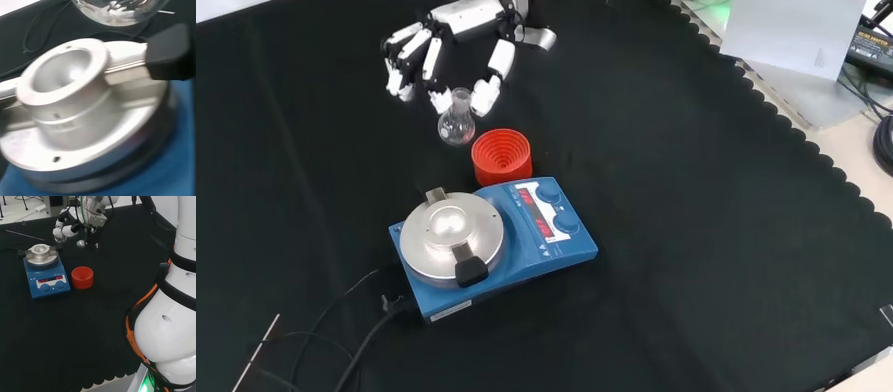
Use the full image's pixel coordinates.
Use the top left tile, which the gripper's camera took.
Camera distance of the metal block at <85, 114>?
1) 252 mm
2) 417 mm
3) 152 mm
1)
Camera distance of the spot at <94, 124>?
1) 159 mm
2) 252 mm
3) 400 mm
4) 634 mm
2)
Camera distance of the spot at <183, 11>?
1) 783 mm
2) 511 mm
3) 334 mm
2)
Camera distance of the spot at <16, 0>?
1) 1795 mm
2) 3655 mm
2)
